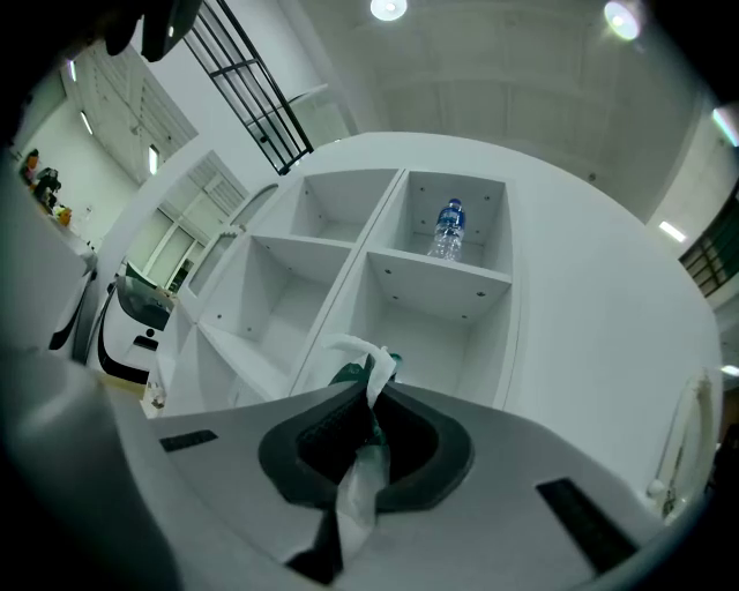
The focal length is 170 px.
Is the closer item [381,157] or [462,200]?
[462,200]

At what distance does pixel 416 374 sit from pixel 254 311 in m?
0.568

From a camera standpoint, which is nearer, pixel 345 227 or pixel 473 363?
pixel 473 363

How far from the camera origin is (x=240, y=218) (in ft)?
1.838

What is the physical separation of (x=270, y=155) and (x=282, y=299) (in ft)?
7.420

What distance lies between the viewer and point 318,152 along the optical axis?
5.890 ft

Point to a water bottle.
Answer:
(447, 230)

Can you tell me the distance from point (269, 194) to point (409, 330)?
0.717 m

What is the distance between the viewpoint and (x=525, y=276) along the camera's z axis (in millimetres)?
228

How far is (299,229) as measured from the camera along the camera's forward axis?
2.128 ft

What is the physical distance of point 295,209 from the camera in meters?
0.601

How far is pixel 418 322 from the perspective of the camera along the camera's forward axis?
480 mm

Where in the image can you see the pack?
(350, 374)

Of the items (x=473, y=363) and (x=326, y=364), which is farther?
(x=473, y=363)

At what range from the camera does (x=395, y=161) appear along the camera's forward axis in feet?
3.195

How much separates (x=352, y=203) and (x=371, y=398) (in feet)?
2.224

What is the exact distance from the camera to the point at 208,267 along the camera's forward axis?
1.557 ft

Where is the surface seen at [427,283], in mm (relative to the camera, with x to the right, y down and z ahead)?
(113, -22, 337)

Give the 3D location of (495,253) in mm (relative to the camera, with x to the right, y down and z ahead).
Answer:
(290, -95, 349)
